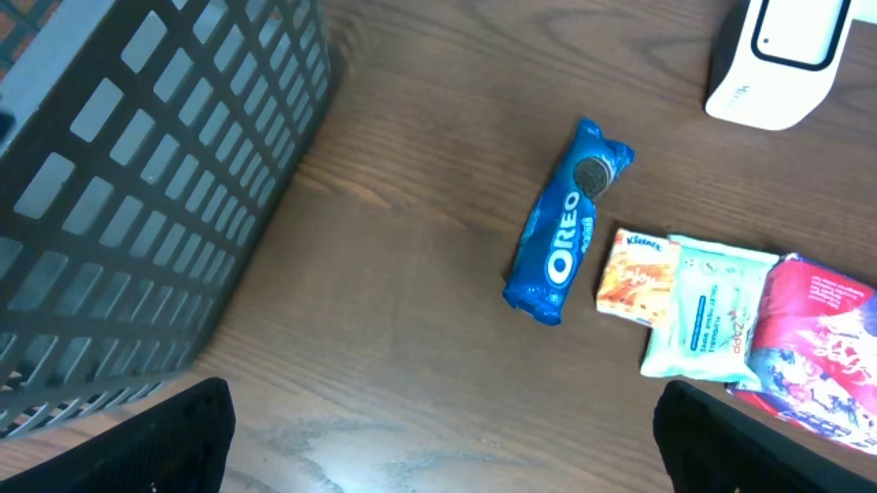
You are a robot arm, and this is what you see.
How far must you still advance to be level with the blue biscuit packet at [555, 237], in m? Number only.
0.275

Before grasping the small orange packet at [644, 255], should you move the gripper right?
yes

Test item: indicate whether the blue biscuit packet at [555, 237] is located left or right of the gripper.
right

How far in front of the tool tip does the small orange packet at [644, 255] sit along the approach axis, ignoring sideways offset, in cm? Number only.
25.9

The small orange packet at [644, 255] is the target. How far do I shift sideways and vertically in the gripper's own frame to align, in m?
right: 0.169; down: 0.098

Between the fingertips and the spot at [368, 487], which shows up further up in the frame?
the fingertips

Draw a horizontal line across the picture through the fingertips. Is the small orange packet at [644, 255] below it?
no

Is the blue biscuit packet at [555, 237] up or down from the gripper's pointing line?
down

